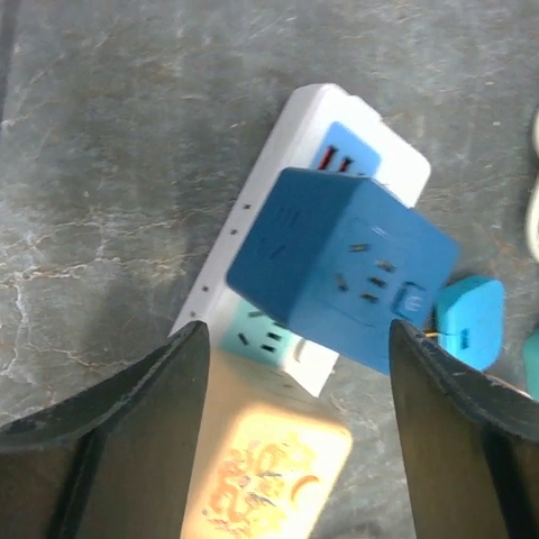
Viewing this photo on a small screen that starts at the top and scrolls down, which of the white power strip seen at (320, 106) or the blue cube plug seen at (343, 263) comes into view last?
the blue cube plug
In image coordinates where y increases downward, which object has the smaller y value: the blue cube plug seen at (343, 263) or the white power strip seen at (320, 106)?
the white power strip
